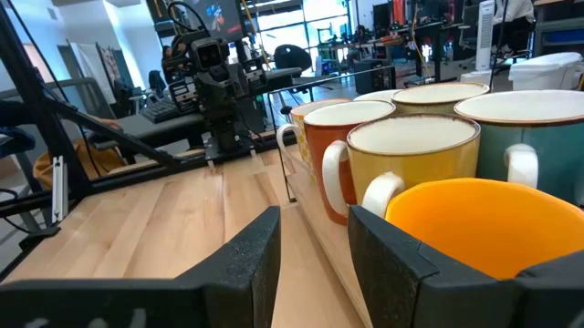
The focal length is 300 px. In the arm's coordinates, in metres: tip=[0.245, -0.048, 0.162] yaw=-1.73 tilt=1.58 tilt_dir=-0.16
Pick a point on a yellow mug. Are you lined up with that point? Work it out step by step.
Yellow mug: pixel (411, 156)
Where the gripper would land, going straight down: below the picture
Offset right in the picture ≈ 0.067 m
Offset up in the picture ≈ 0.088 m
Picture right, in the arm's axes = (cos(yaw), sin(yaw)) = (cos(-1.73), sin(-1.73)) = (-0.159, -0.987)
Picture up, in the arm's axes = (-sin(yaw), cos(yaw)) = (0.987, -0.159)
Move = offset right × picture right + offset up × picture up = 0.067 × (-0.159, -0.987) + 0.088 × (0.987, -0.159) = (0.076, -0.080) m
New position = tip + move = (0.245, -0.048) + (0.076, -0.080) = (0.321, -0.128) m
Distance to move = √(0.076² + (-0.080)²) = 0.110 m
Lined up (within 0.02 m)? 0.110 ≥ 0.02, so no
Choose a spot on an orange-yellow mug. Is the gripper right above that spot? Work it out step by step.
Orange-yellow mug: pixel (494, 223)
Where the gripper would land, going straight down: below the picture
Offset right in the picture ≈ 0.107 m
Offset up in the picture ≈ 0.063 m
Picture right, in the arm's axes = (cos(yaw), sin(yaw)) = (cos(-1.73), sin(-1.73)) = (-0.159, -0.987)
Picture up, in the arm's axes = (-sin(yaw), cos(yaw)) = (0.987, -0.159)
Move = offset right × picture right + offset up × picture up = 0.107 × (-0.159, -0.987) + 0.063 × (0.987, -0.159) = (0.045, -0.116) m
New position = tip + move = (0.245, -0.048) + (0.045, -0.116) = (0.290, -0.164) m
Distance to move = √(0.045² + (-0.116)²) = 0.124 m
Lined up (within 0.02 m)? 0.124 ≥ 0.02, so no
